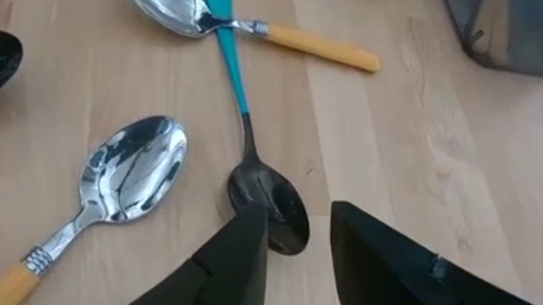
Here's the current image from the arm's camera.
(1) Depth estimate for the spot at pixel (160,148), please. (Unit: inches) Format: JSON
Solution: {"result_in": 8.6}
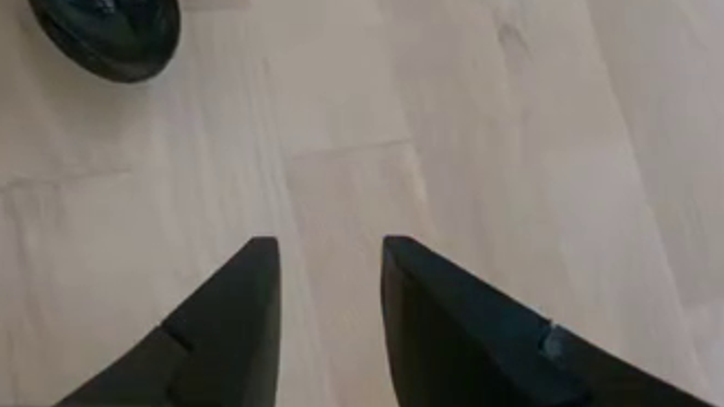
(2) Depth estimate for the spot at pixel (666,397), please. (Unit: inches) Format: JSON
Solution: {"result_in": 2.6}
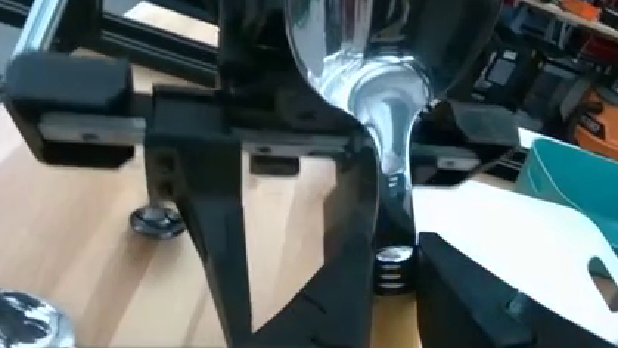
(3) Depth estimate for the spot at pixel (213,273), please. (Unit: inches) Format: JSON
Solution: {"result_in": 6.3}
